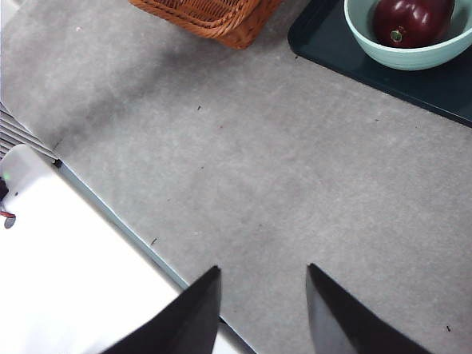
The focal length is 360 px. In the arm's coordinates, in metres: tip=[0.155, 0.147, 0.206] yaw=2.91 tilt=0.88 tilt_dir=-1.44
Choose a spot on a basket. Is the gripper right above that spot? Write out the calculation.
Basket: pixel (233, 21)
Where the gripper would land: (354, 323)
Error right in the picture ≈ -0.079 m
Error up in the picture ≈ 0.272 m
Picture right, in the arm's axes = (cos(yaw), sin(yaw)) = (cos(2.91), sin(2.91)) = (-0.973, 0.230)
Picture up, in the arm's axes = (-sin(yaw), cos(yaw)) = (-0.230, -0.973)
Move = error right * picture right + error up * picture up = -0.079 * (-0.973, 0.230) + 0.272 * (-0.230, -0.973) = (0.014, -0.283) m
New position = tip + move = (0.155, 0.147) + (0.014, -0.283) = (0.169, -0.136) m
Length of the move = sqrt(0.014^2 + (-0.283)^2) = 0.283 m
Lined up (within 0.02 m)? 0.283 >= 0.02, so no
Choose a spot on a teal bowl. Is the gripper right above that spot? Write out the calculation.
Teal bowl: pixel (471, 17)
Where the gripper would land: (354, 323)
Error right in the picture ≈ 0.128 m
Error up in the picture ≈ 0.248 m
Picture right, in the arm's axes = (cos(yaw), sin(yaw)) = (cos(2.91), sin(2.91)) = (-0.973, 0.230)
Picture up, in the arm's axes = (-sin(yaw), cos(yaw)) = (-0.230, -0.973)
Move = error right * picture right + error up * picture up = 0.128 * (-0.973, 0.230) + 0.248 * (-0.230, -0.973) = (-0.182, -0.212) m
New position = tip + move = (0.155, 0.147) + (-0.182, -0.212) = (-0.027, -0.065) m
Length of the move = sqrt((-0.182)^2 + (-0.212)^2) = 0.279 m
Lined up (within 0.02 m)? 0.279 >= 0.02, so no
